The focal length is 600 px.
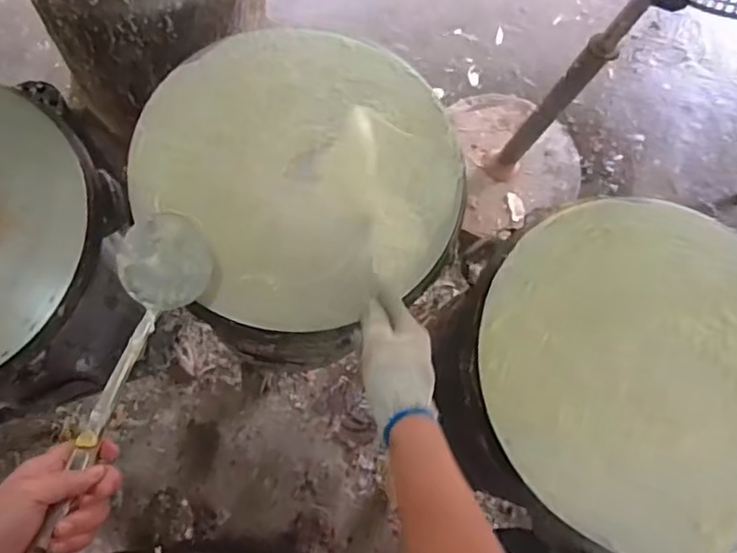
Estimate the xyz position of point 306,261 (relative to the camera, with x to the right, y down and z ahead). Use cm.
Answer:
(-7.5, -1.8, 70.3)

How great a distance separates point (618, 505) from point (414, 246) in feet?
1.14

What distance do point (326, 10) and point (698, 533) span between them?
1562 mm

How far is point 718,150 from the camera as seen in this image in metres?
1.81

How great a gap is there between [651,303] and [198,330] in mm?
1046

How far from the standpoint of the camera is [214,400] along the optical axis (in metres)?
1.41

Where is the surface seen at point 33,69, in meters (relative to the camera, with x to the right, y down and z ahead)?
(-0.889, -0.548, 1.488)

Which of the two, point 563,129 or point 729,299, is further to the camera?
point 563,129

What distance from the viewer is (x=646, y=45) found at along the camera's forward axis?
1.87m

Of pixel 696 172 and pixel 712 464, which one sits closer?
pixel 712 464

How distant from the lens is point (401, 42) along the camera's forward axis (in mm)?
1774

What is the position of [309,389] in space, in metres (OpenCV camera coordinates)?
(-0.147, 0.270, 1.446)

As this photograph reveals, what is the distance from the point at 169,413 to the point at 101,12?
0.94 metres

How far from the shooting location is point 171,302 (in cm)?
59.5

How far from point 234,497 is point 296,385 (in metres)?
0.29

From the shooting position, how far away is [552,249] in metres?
0.71

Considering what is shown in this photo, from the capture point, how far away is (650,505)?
0.67 m

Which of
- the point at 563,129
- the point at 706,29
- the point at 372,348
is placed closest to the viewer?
the point at 372,348

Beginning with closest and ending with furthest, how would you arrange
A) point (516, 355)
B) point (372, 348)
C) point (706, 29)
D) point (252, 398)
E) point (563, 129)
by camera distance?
point (372, 348) → point (516, 355) → point (252, 398) → point (563, 129) → point (706, 29)

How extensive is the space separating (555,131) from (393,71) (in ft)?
3.45

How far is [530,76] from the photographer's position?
181.3 cm

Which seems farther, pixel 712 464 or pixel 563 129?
pixel 563 129

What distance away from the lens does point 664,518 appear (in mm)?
668
